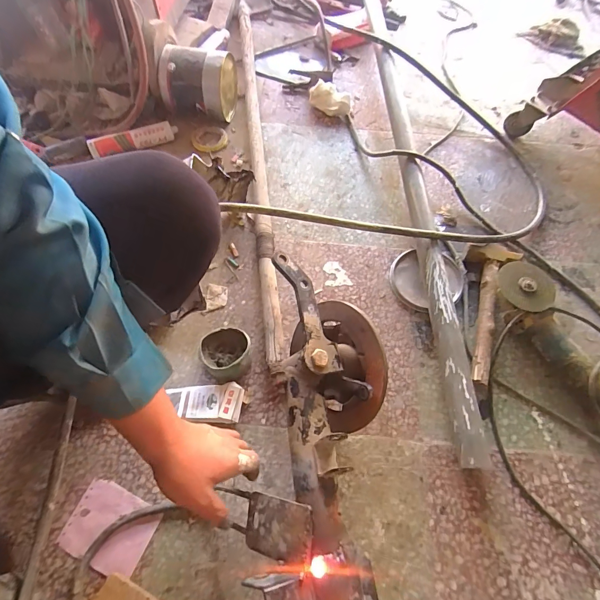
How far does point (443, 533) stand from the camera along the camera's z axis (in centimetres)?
53.6

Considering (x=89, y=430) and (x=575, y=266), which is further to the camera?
(x=575, y=266)

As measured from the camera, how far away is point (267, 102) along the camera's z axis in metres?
1.05

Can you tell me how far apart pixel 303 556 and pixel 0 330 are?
37.0 cm

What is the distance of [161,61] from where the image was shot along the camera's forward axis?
86.8cm

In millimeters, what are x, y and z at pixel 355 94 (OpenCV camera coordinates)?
(170, -631, 1078)

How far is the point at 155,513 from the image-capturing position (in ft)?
1.73

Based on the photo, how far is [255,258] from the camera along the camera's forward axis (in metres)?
0.76

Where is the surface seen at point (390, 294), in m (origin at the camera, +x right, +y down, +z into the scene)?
(0.190, -0.011, 0.735)

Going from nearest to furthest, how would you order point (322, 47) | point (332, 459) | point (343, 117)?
point (332, 459) → point (343, 117) → point (322, 47)

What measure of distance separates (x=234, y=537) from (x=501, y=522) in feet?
1.35

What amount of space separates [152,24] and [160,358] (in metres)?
0.95

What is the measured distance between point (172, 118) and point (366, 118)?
21.53 inches

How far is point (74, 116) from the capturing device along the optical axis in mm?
971

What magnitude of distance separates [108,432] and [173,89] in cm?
82.2

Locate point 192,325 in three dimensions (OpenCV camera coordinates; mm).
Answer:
(-212, 50, 688)

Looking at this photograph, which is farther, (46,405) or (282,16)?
(282,16)

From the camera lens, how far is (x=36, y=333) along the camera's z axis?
278 mm

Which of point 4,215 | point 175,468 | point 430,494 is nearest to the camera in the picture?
point 4,215

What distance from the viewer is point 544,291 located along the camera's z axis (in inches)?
25.36

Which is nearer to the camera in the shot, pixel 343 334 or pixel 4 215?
pixel 4 215

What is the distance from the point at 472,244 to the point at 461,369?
0.29 meters

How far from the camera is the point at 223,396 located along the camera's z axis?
1.983 ft
